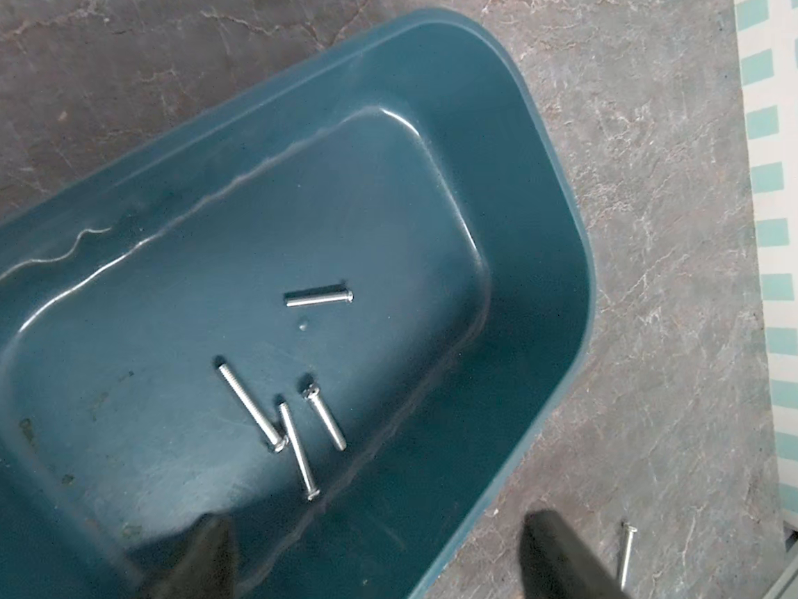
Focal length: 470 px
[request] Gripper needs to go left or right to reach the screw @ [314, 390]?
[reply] Left, judging by the image.
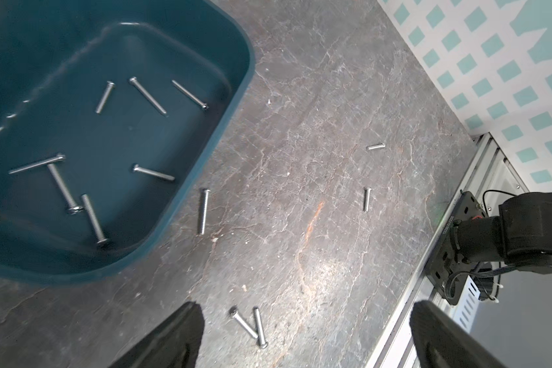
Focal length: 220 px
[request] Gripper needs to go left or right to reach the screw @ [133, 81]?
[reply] Left, judging by the image.
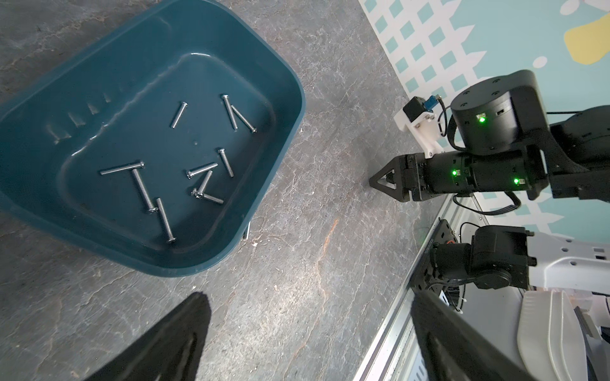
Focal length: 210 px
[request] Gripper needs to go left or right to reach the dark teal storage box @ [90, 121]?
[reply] Left, judging by the image.
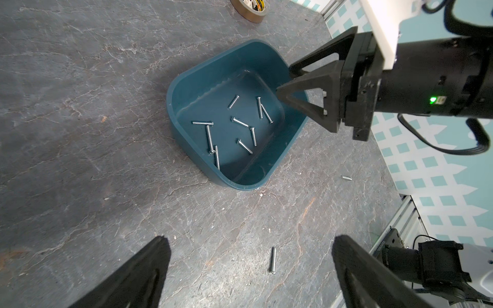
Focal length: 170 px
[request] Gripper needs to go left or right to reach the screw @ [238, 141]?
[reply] Left, judging by the image.
